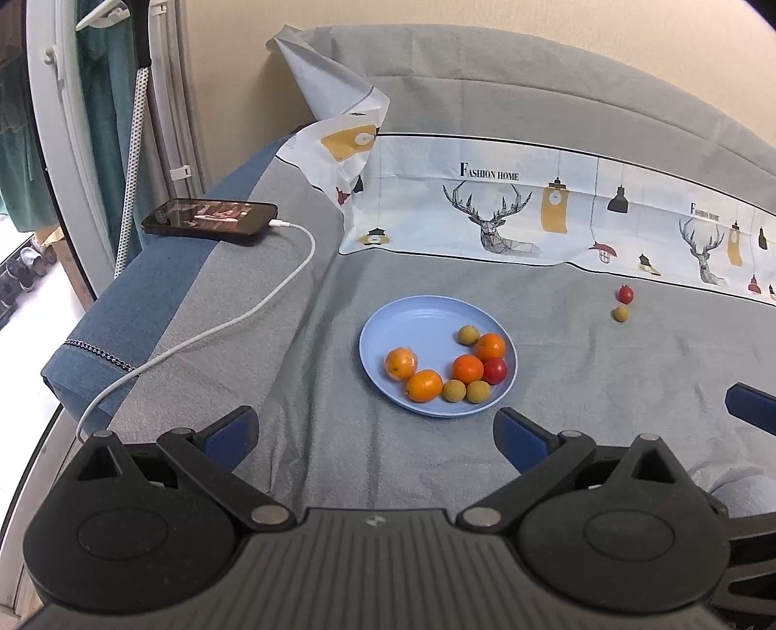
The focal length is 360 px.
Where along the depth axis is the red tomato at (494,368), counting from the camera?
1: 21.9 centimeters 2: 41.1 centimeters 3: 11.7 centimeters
2
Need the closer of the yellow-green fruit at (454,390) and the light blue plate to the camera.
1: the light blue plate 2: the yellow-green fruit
2
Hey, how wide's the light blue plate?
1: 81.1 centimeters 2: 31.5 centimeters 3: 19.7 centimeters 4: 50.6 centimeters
3
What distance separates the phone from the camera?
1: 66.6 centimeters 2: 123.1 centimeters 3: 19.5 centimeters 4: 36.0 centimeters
4
